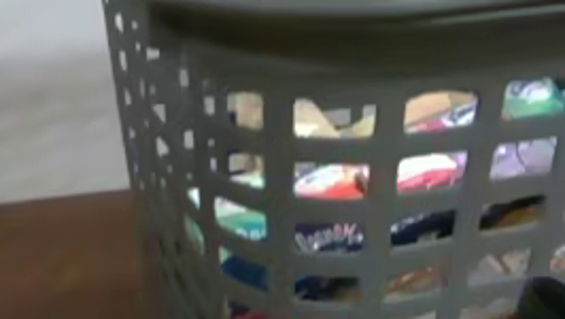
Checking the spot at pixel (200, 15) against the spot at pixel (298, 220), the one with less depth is the spot at pixel (200, 15).
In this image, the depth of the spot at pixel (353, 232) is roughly twenty-five centimetres.
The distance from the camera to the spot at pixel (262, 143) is twenty-two centimetres.
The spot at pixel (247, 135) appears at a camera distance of twenty-three centimetres.
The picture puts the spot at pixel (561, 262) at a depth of twenty-nine centimetres.
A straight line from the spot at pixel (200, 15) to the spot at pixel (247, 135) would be four centimetres long.
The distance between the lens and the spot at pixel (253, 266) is twenty-eight centimetres.
